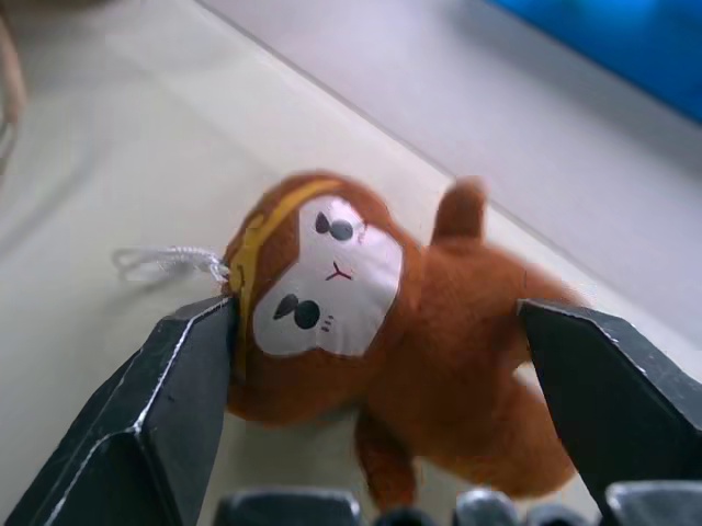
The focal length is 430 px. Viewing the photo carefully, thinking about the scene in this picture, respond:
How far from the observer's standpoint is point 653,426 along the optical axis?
6.3 cm

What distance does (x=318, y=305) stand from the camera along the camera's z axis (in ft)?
0.31

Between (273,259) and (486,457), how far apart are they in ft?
0.22

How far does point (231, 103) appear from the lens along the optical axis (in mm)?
186

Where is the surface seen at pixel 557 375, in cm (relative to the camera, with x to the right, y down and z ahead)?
(4.3, 2.3, 8.8)

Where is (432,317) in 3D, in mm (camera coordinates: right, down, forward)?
(20, 12, 100)

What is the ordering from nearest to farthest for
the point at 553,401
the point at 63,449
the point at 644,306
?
the point at 63,449 → the point at 553,401 → the point at 644,306

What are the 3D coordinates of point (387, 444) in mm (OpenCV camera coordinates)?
(10, 44, 105)

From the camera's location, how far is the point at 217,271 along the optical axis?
4.41 inches

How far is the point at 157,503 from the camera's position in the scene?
0.205 feet

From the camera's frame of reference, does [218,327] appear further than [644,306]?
No

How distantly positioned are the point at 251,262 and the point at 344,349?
1.13 inches

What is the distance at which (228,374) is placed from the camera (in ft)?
0.32

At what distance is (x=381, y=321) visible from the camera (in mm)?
96

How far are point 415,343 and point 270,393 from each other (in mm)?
35

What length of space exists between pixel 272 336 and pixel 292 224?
2.6 centimetres

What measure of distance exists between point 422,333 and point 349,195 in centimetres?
3.7

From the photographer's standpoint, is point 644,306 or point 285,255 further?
point 644,306

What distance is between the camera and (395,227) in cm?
10.8

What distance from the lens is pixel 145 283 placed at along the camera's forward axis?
13.3 cm

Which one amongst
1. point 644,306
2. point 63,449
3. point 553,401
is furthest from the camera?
point 644,306

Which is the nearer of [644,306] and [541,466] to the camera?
[541,466]

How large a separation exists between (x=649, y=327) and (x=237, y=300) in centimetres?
15.1
